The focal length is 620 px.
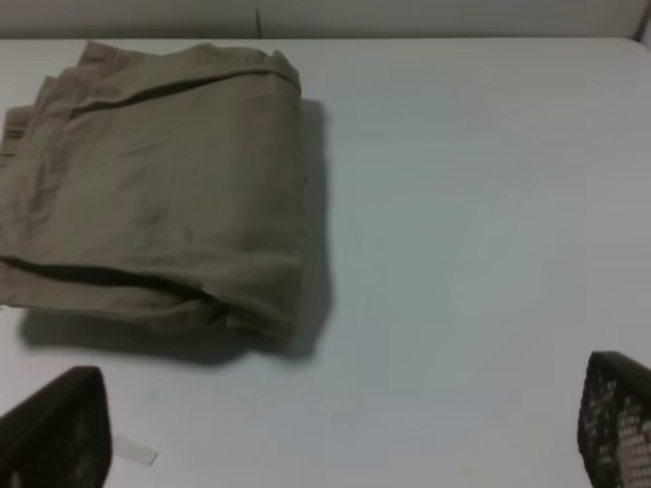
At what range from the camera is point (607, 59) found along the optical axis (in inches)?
25.05

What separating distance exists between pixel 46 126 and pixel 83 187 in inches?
3.23

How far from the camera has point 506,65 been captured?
2.067ft

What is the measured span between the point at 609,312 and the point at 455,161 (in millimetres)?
180

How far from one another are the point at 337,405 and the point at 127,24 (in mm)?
491

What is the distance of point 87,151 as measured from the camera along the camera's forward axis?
0.500 m

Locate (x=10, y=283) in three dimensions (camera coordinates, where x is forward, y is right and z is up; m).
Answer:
(0.416, -0.211, -0.026)

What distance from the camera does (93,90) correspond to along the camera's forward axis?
539mm

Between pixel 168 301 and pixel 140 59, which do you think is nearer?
pixel 168 301

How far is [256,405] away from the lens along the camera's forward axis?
0.400m

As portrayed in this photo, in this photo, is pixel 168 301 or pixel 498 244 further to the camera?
pixel 498 244

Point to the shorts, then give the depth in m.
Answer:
(154,183), 0.470 m

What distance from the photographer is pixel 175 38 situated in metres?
0.687

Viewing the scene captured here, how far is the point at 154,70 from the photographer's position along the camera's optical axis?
1.826 feet

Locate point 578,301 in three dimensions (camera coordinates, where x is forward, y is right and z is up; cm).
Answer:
(44.9, 18.0, -4.1)

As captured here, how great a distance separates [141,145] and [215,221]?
11.7 cm

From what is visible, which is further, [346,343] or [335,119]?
[335,119]

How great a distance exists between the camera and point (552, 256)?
47.5 centimetres
